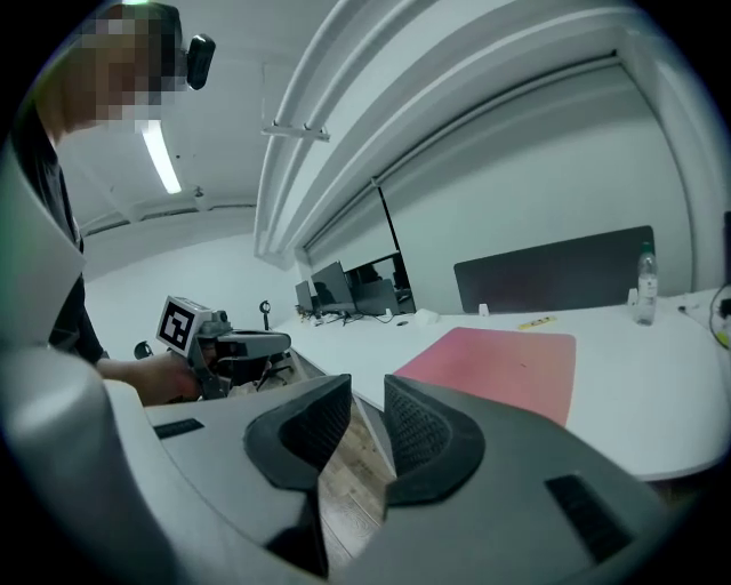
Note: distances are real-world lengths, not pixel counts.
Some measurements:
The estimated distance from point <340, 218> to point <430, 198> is 3.4 ft.
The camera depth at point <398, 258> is 4.3 ft.
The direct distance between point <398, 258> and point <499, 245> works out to 2.4 ft.
